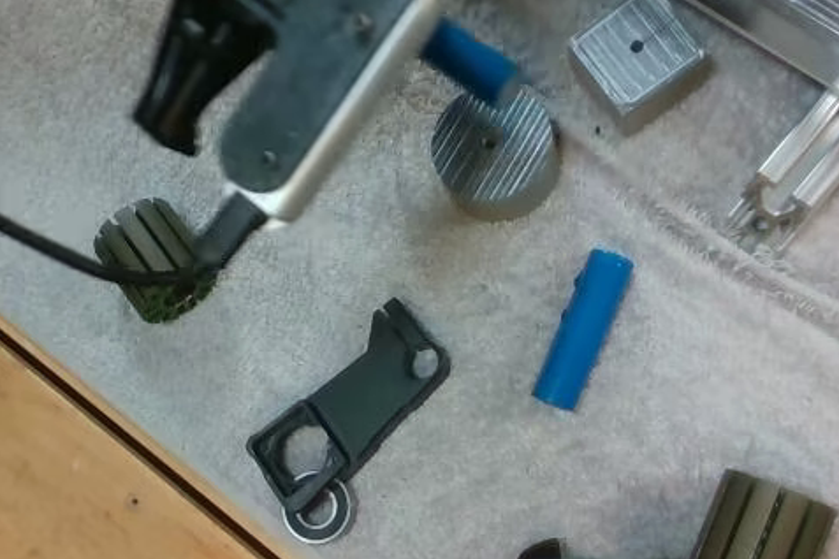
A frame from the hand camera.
(1) How much jaw opening does the smooth blue cylinder at (602,282) require? Answer in cm. Format: JSON
Solution: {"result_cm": 1.9}
(2) Could you tell me how long the smooth blue cylinder at (602,282) is in the real world? Answer in cm. Format: JSON
Solution: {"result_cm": 6.4}
